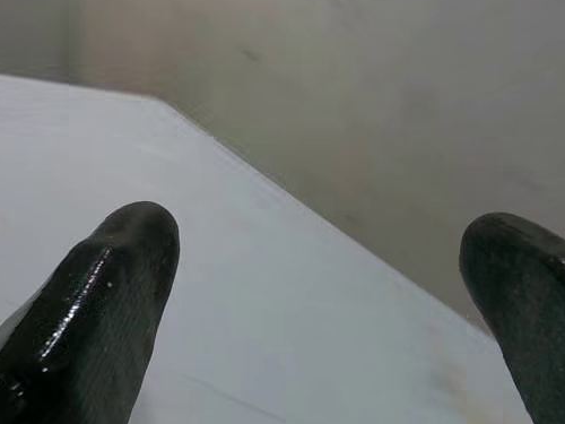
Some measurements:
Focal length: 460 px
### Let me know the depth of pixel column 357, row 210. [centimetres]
79.1

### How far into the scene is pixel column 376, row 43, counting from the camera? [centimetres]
76.9

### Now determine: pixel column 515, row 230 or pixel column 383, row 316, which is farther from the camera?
pixel column 383, row 316

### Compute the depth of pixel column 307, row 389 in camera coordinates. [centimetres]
26.2

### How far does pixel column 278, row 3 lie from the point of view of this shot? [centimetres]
88.1

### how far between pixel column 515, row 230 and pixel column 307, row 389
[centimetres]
20.3

